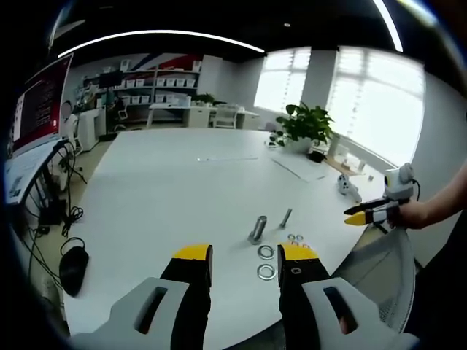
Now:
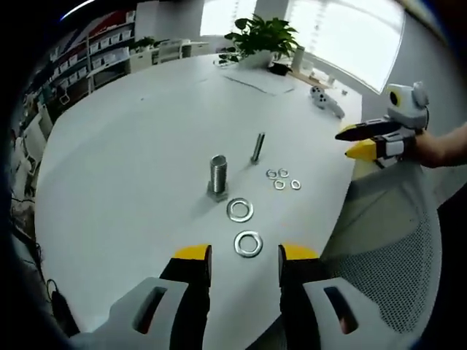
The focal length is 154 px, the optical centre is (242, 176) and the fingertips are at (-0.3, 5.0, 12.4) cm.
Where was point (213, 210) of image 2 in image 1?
[248, 249]
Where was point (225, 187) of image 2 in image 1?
[260, 237]
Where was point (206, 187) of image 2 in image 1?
[248, 234]
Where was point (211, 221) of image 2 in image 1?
[246, 254]
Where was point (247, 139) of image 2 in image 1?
[280, 211]
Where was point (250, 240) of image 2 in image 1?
[268, 270]
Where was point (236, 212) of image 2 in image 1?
[263, 253]
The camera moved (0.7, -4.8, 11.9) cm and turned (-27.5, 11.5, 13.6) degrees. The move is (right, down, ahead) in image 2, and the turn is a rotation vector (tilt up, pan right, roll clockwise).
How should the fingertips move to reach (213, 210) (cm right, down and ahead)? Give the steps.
Same point in image 1: (248, 249)
Lens distortion: too large to triangulate
Depth: about 20.2 cm
Right of the camera = (x - centre x) * depth / focal length = (213 - 242) * 20.2 / 154 = -3.8 cm
Down from the camera = (y - centre y) * depth / focal length = (210 - 176) * 20.2 / 154 = 4.5 cm
Offset = (right, down, depth) - fingertips = (-3.8, 4.5, 20.2) - (-0.3, 5.0, 12.4) = (-3.5, -0.5, 7.8) cm
Would the fingertips close on that exact spot? no
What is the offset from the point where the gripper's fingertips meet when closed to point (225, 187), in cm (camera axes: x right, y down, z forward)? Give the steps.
Same point in image 1: (260, 237)
Lens distortion: too large to triangulate
Depth: about 20.4 cm
Right of the camera = (x - centre x) * depth / focal length = (225 - 242) * 20.4 / 154 = -2.3 cm
Down from the camera = (y - centre y) * depth / focal length = (187 - 176) * 20.4 / 154 = 1.5 cm
Offset = (right, down, depth) - fingertips = (-2.3, 1.5, 20.4) - (-0.3, 5.0, 12.4) = (-2.0, -3.5, 8.0) cm
Would the fingertips close on that exact spot? no
